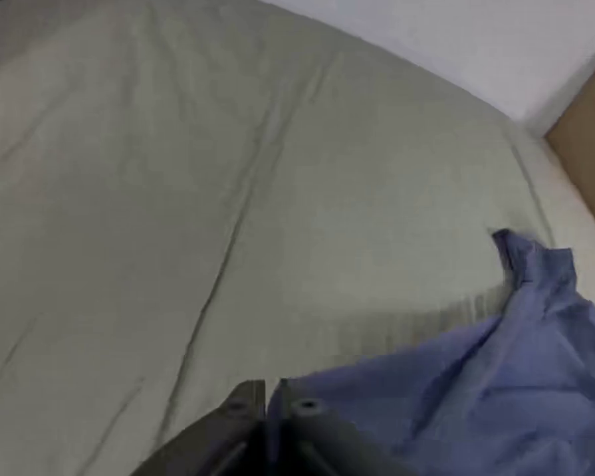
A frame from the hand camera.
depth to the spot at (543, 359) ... 37.3cm
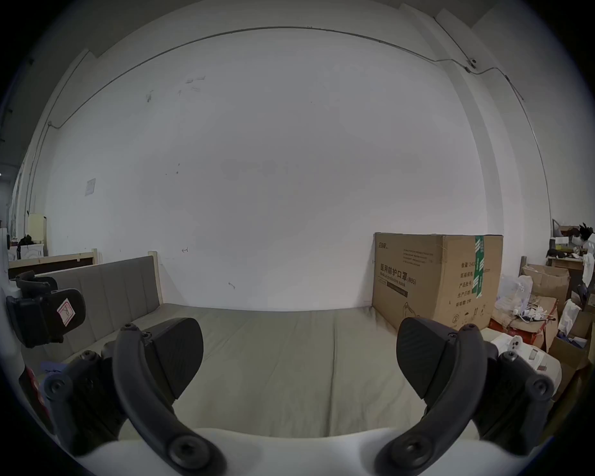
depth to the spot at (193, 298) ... 110.8cm
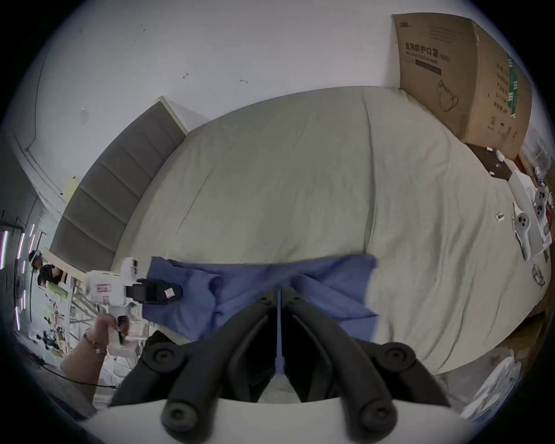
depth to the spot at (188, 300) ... 28.9cm
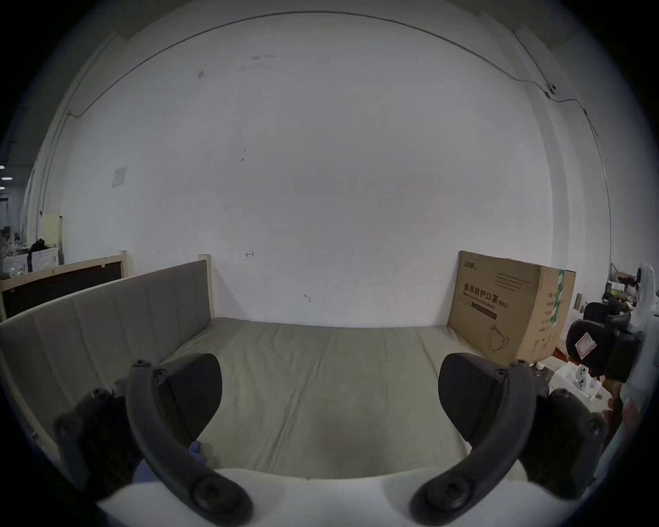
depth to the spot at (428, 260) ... 107.2cm
